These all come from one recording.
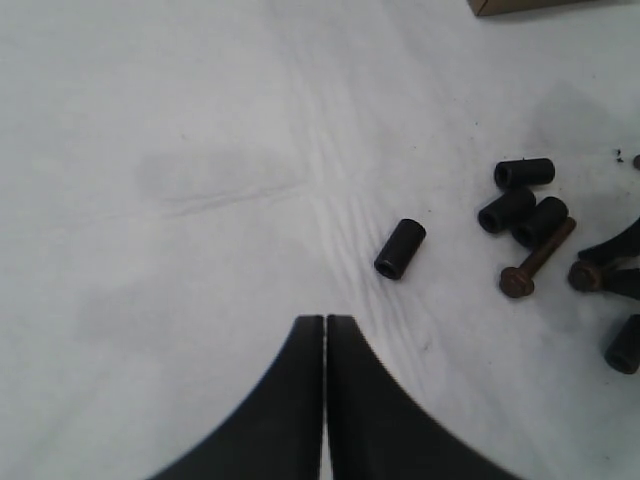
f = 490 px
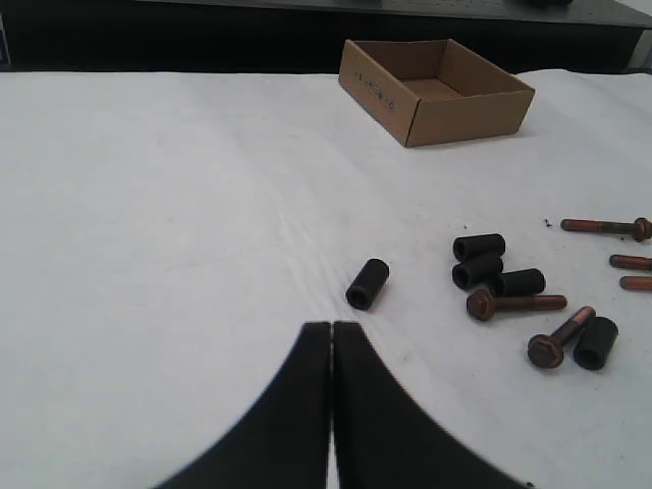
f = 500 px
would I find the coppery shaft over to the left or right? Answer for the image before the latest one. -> Right.
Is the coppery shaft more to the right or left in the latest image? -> Right.
